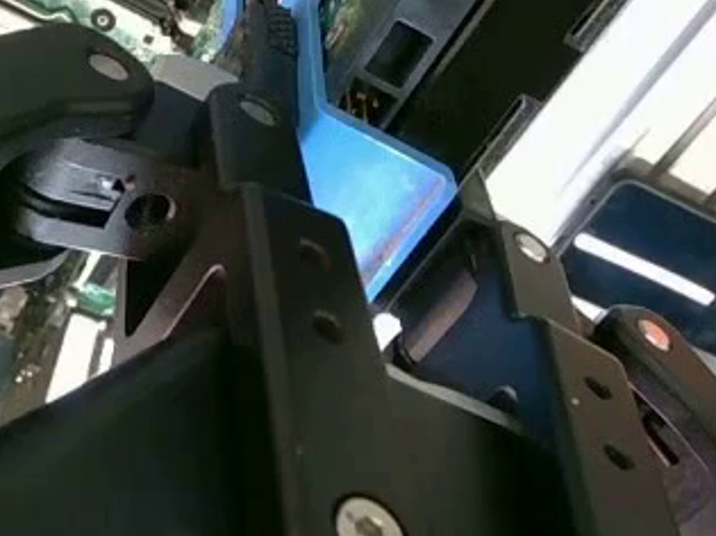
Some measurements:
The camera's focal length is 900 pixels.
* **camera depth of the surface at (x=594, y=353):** 0.10 metres
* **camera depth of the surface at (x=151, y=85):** 0.11 metres
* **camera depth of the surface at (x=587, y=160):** 0.49 metres
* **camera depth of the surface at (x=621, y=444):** 0.09 metres
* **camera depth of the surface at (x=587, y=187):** 0.50 metres
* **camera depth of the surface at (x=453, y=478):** 0.08 metres
